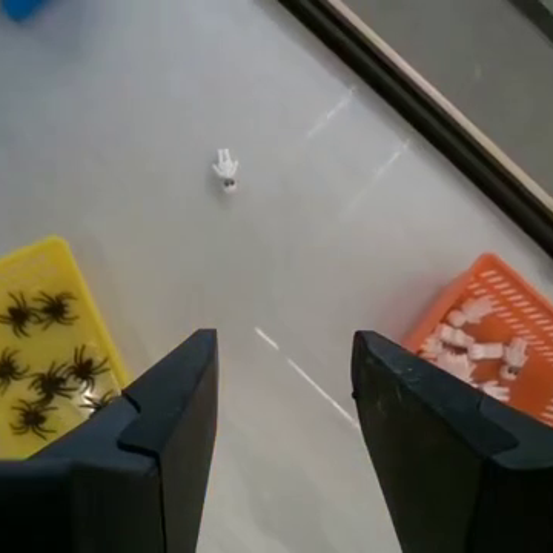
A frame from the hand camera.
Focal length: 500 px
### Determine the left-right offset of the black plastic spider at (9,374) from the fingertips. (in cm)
From here, 18.1 cm left.

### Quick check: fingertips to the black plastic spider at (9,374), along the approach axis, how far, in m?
That'd be 0.210 m.

